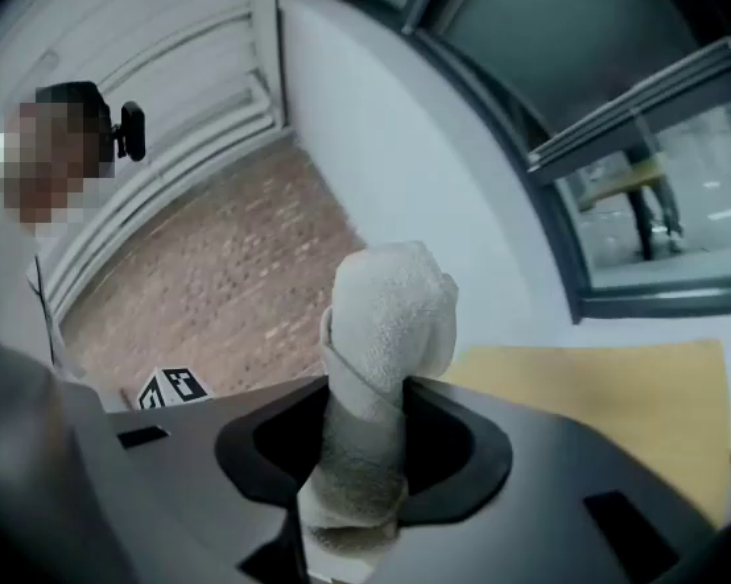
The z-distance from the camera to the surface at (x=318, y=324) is 151.8 cm.
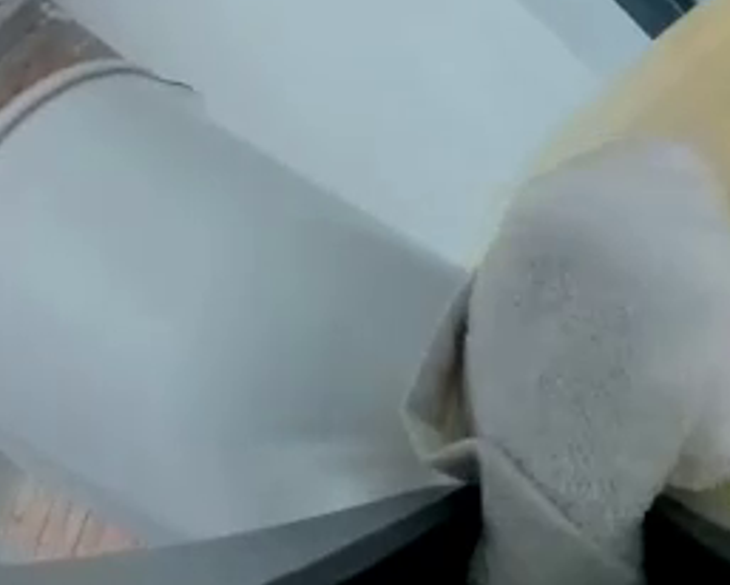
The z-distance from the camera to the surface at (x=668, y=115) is 22.2 cm.
